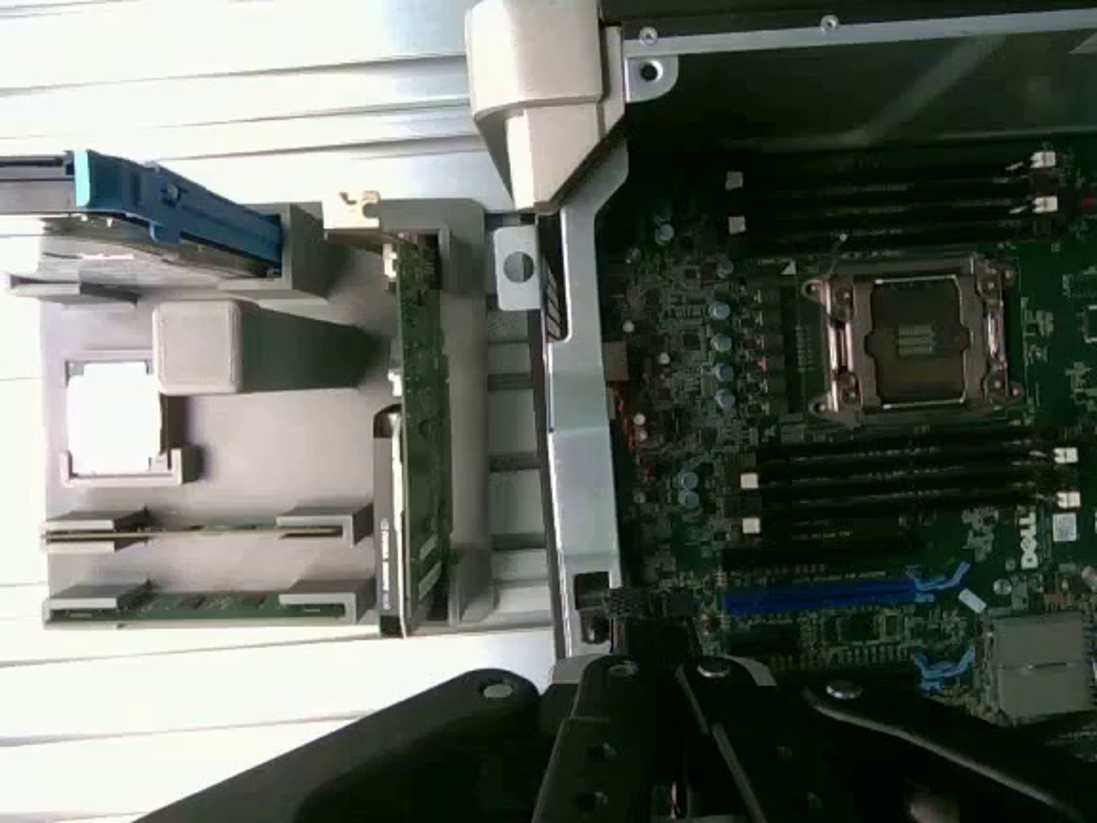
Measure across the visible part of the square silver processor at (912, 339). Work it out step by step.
Physical size ≈ 8.5 cm
Endpoints: (825, 346), (1004, 332)
Size in the image = √((1004 - 825)² + (346 - 332)²) = 180 px
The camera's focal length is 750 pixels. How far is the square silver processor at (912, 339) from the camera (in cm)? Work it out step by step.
Depth = focal length · physical size / size in the image = 750 · 8.5 / 180 = 35.4 cm
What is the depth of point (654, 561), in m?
0.355
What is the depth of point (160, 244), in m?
0.254
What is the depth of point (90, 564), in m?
0.363
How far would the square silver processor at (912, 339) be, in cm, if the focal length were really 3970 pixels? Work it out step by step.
Depth = focal length · physical size / size in the image = 3970 · 8.5 / 180 = 187.5 cm
